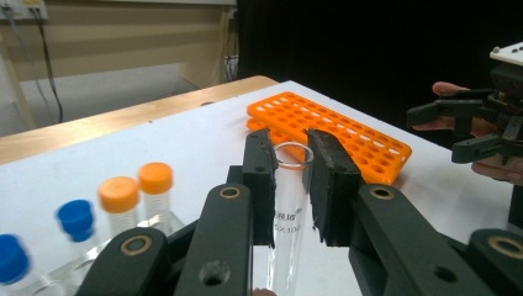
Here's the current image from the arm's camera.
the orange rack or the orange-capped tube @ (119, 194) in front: The orange-capped tube
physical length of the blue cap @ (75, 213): 22 mm
